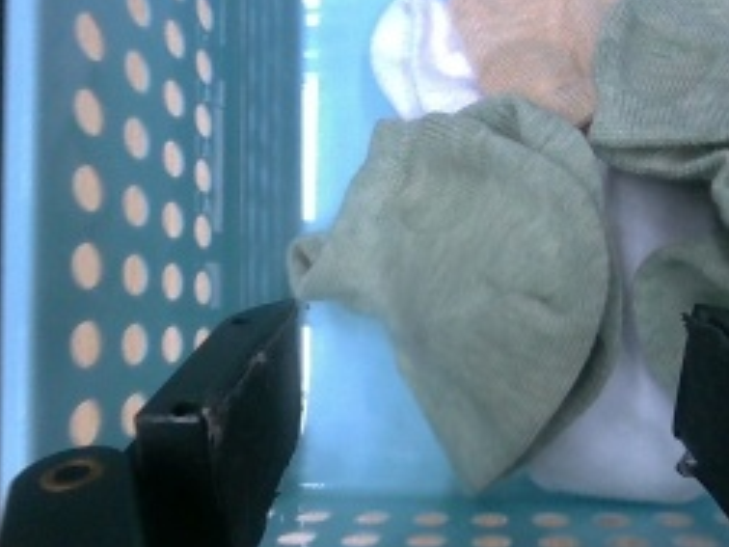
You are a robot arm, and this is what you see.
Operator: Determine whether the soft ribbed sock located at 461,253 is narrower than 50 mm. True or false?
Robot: false
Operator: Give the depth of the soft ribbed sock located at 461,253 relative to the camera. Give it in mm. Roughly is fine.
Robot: 129 mm
